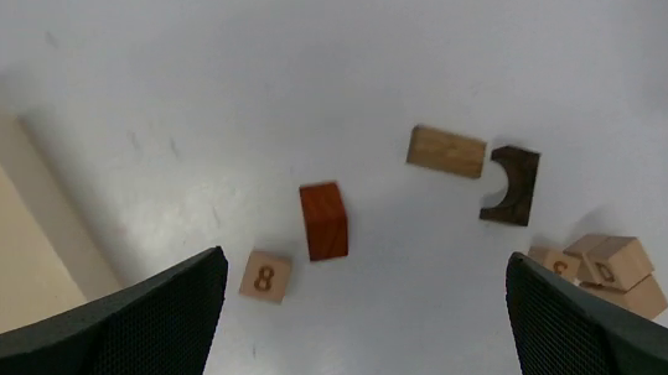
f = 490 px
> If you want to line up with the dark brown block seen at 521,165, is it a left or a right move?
Should be right.
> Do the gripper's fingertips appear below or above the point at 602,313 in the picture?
In the picture, the gripper's fingertips are above the point at 602,313.
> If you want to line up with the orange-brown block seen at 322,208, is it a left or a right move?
Should be left.
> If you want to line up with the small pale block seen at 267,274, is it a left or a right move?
Should be left.
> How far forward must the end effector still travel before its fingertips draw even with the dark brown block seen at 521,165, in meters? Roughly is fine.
Roughly 0.18 meters.
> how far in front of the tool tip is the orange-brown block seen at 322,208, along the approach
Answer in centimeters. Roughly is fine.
About 14 centimeters.
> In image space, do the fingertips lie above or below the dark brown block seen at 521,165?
In the photo, the fingertips are below the dark brown block seen at 521,165.
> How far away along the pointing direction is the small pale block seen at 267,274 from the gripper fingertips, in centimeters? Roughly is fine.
Approximately 9 centimeters.
